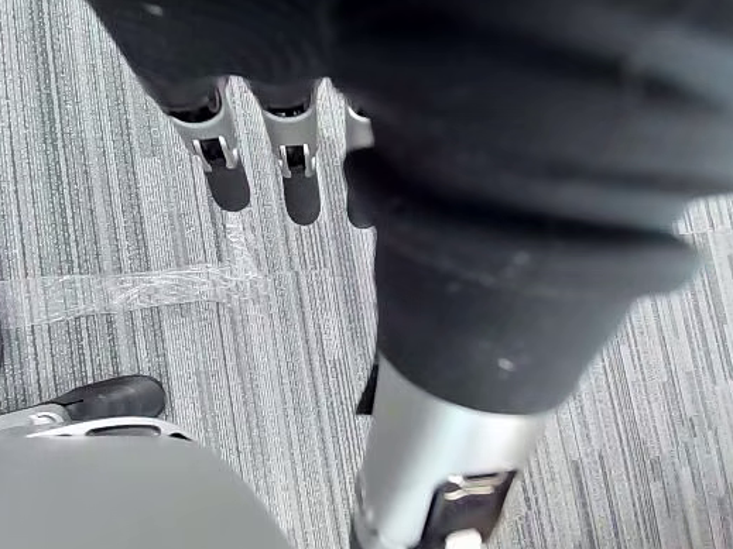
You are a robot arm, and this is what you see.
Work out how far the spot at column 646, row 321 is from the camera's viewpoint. around 99.8 centimetres
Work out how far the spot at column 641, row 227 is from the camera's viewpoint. around 5.0 centimetres
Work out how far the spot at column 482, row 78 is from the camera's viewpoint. around 4.5 centimetres
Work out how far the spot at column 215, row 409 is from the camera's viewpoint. around 55.2 centimetres
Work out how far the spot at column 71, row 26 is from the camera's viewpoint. around 55.9 centimetres
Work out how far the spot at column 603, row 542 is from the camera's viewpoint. around 81.6 centimetres
